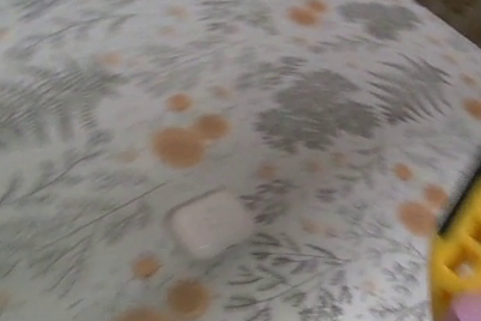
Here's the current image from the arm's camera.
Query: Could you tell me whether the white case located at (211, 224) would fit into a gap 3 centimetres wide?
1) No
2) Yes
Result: 1) No
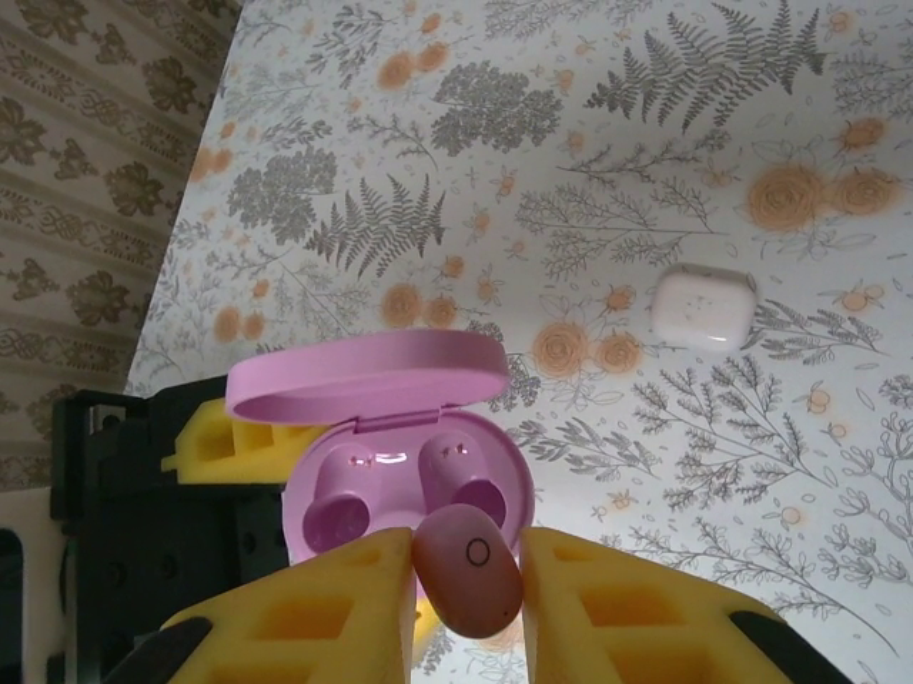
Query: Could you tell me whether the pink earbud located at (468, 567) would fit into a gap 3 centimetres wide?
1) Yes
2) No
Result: 1) Yes
